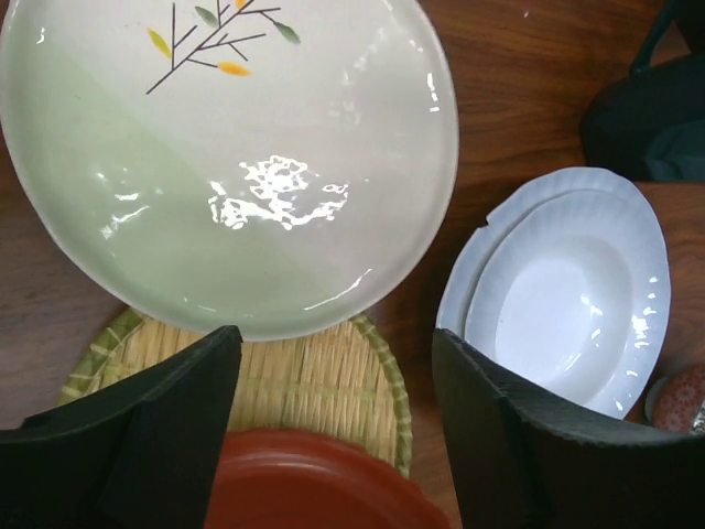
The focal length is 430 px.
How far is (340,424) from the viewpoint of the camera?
0.25 m

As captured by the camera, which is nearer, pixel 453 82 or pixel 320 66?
pixel 320 66

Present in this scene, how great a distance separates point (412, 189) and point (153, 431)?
194 mm

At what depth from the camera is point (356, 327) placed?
0.24m

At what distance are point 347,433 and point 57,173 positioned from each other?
19.5 cm

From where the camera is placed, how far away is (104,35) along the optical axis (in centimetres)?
17.8

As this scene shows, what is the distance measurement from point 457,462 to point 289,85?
0.18 metres

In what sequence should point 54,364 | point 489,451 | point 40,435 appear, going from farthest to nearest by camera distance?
point 54,364, point 489,451, point 40,435

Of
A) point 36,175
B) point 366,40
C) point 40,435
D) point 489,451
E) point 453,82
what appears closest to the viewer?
point 40,435

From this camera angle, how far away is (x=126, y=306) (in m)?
0.21

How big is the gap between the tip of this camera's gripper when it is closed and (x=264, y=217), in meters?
0.10

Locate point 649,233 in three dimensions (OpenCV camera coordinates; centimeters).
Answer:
(19.9, -2.4, 29.2)

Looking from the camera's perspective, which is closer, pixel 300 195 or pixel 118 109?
pixel 118 109

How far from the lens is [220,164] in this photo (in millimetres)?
206

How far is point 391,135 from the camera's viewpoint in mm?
239

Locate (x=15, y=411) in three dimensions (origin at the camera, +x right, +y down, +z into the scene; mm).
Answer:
(-160, 67, 197)

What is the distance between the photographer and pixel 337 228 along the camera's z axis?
23.5cm

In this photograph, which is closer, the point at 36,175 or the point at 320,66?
the point at 36,175

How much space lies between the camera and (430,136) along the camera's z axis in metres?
0.25

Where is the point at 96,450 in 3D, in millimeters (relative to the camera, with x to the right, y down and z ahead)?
(-41, 28, 66)

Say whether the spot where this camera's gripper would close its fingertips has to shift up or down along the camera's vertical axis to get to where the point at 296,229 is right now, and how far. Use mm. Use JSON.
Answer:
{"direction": "up", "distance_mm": 45}

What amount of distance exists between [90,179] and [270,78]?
0.308ft

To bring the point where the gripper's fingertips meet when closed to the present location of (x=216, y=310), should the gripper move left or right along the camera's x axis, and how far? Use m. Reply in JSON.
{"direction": "left", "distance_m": 0.061}

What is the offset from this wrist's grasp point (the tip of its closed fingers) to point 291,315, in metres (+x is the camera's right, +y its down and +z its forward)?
(-0.027, 0.000, 0.074)

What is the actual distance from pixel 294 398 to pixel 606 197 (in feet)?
0.74

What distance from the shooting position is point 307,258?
0.752 ft

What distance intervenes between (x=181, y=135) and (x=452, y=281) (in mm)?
154
